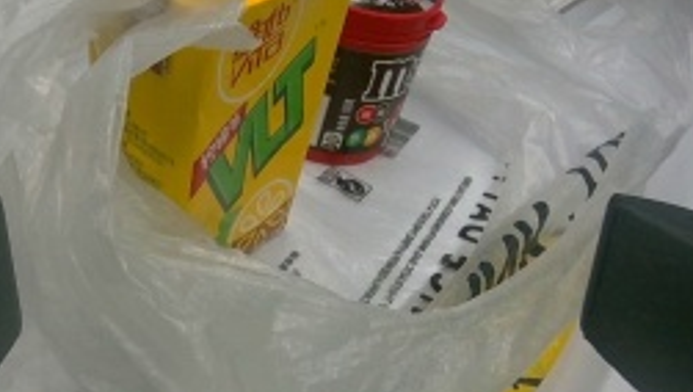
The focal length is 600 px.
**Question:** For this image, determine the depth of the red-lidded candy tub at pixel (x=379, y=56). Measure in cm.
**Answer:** 24.3 centimeters

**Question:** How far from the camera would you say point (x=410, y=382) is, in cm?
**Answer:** 12.3 centimeters

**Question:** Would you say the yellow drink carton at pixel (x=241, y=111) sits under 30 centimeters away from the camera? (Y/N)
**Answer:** Y

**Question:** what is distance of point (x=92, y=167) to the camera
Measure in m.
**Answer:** 0.090 meters

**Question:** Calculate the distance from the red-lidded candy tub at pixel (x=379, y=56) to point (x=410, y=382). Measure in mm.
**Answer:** 151 millimeters

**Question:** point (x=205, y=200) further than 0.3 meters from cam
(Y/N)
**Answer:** N

